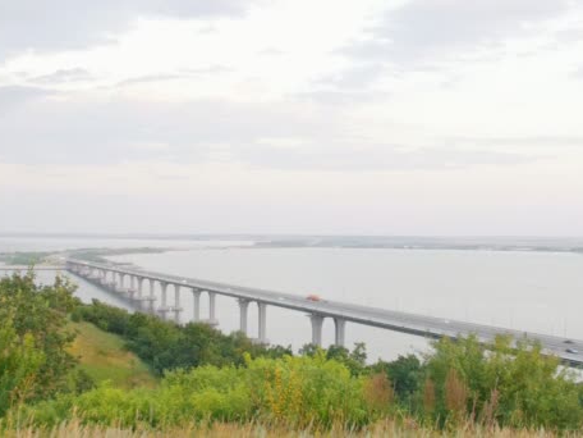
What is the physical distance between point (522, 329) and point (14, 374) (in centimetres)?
7227

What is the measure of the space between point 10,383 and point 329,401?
23.6 feet

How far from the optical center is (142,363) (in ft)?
149

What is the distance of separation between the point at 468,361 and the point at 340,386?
5.42 metres

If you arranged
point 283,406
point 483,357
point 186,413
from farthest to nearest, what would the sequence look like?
point 483,357, point 186,413, point 283,406

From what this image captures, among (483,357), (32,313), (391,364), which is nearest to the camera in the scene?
(483,357)

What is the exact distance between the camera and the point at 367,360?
63570 mm

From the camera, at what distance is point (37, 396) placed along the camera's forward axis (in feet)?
69.6

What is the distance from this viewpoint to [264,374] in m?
15.5

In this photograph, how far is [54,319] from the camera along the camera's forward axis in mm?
25168

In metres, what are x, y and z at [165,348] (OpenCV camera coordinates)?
(-8.24, 8.48, 45.87)

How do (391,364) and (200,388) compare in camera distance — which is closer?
(200,388)

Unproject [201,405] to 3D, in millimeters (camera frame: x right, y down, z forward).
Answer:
(-2055, 4239, 16010)

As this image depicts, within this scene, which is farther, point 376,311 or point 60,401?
point 376,311

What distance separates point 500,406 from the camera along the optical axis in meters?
17.8

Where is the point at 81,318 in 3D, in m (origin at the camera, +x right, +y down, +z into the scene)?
(-16.83, 7.93, 55.94)

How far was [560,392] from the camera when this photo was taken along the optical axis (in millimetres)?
18571

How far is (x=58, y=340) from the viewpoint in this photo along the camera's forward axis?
81.0 ft

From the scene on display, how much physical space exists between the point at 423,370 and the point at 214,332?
3635 cm

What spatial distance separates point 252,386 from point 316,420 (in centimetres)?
292

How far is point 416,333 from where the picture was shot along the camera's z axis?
6382 centimetres

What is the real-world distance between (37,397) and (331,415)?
1243 cm

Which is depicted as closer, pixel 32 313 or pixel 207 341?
pixel 32 313
